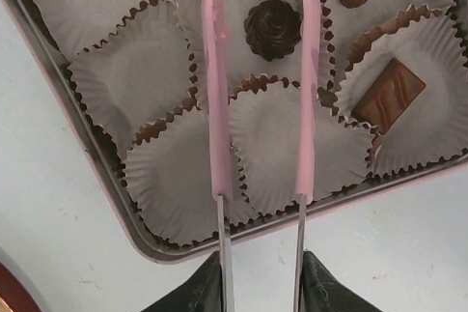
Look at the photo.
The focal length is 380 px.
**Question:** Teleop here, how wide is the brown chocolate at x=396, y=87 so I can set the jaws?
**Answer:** Close to 0.021 metres.

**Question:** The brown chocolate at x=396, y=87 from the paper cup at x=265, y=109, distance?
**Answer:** 0.067 metres or so.

